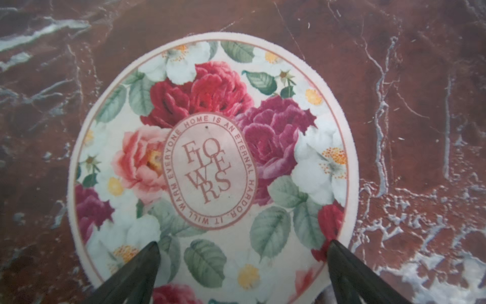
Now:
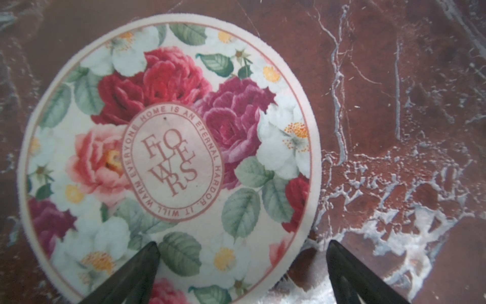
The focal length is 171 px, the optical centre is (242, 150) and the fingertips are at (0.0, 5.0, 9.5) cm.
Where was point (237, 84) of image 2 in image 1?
[279, 103]
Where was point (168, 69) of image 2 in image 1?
[215, 82]
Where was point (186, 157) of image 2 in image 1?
[222, 167]
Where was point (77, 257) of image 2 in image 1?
[109, 247]
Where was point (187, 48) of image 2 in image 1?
[234, 64]
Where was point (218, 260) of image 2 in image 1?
[241, 277]
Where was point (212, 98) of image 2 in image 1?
[253, 114]
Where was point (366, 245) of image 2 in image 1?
[405, 290]
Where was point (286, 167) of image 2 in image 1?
[320, 192]
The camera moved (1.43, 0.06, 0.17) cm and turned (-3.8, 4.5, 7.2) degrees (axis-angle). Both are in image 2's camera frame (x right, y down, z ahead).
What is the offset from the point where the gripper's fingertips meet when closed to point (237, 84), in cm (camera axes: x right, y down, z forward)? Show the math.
Same point in image 1: (279, 103)
Lens distortion: small
Corrected for the turn = (279, 103) rotated by (3.8, -4.5, -7.2) degrees = (259, 88)
Shift in x = 259 − 237 = 22 px
Pixels from centre = 259 − 242 = 17 px
Depth = (focal length × move right − pixels from centre × move ahead) / shift = (171 × 1.43 − 17 × 0.17) / 22 = (244.53 − 2.89) / 22 = 241.64 / 22 = 11.0 cm
Right of the camera ≈ -0.3 cm
Down from the camera ≈ -4.0 cm
From the fingertips = (right, down, depth) − fingertips = (-0.3, -4.0, 11.0) − (0.0, 5.0, 9.5) = (-0.3, -9.0, 1.5) cm
Between the fingers? no
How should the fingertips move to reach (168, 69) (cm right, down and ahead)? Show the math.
Same point in image 1: (215, 82)
Lens distortion: small
Corrected for the turn = (215, 82) rotated by (3.8, -4.5, -7.2) degrees = (191, 72)
Shift in x = 191 − 168 = 23 px
Pixels from centre = 191 − 242 = -51 px
Depth = (focal length × move right − pixels from centre × move ahead) / shift = (171 × 1.43 − (-51) × 0.17) / 23 = (244.53 − (-8.67)) / 23 = 253.2 / 23 = 11.0 cm
Right of the camera ≈ -4.8 cm
Down from the camera ≈ -4.9 cm
From the fingertips = (right, down, depth) − fingertips = (-4.8, -4.9, 11.0) − (0.0, 5.0, 9.5) = (-4.8, -9.9, 1.5) cm
Between the fingers? no
